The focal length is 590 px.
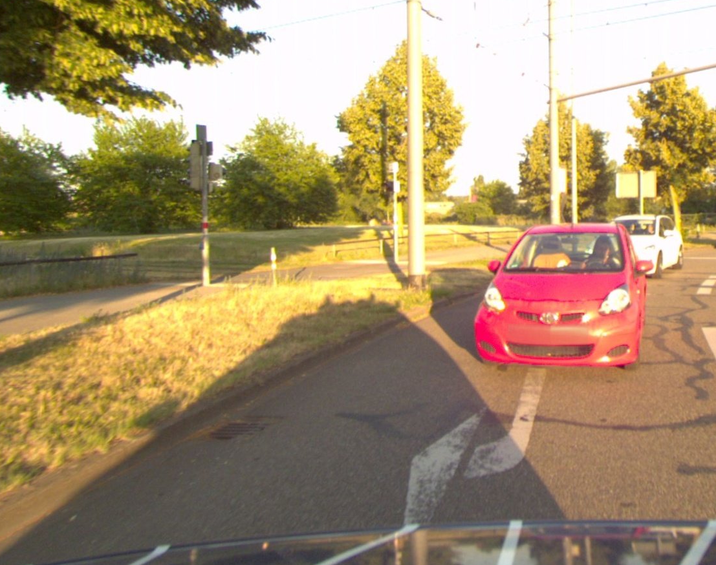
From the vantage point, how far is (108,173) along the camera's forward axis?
51642 millimetres

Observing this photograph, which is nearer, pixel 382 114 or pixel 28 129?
pixel 382 114

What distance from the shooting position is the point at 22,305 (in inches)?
552

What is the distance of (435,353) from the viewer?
7.42 meters

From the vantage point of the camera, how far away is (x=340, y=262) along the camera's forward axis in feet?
75.1

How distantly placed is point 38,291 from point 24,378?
8.17 meters

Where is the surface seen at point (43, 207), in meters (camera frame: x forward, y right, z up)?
(50.93, -21.98, 5.86)

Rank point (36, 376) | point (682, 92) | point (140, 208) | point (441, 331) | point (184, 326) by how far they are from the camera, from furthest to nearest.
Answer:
point (140, 208), point (682, 92), point (184, 326), point (441, 331), point (36, 376)

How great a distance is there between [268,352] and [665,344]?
4837 millimetres

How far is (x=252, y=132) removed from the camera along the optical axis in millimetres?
54230

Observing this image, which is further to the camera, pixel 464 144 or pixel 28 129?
pixel 28 129

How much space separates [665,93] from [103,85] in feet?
87.9

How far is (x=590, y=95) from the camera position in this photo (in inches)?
650

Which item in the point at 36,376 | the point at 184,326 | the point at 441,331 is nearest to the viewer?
the point at 36,376

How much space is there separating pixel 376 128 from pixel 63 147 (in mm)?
33036

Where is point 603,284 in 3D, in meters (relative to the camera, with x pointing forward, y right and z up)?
(5.51, 2.45, -0.04)

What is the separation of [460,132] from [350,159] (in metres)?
5.27

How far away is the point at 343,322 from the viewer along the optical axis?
31.0 feet

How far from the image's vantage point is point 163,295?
14933 millimetres

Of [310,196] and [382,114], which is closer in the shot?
[382,114]

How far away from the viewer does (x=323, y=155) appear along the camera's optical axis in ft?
173

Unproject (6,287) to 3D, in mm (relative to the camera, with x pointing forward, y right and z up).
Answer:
(14829, -6952, 10)

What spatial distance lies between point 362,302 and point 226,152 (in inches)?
1796
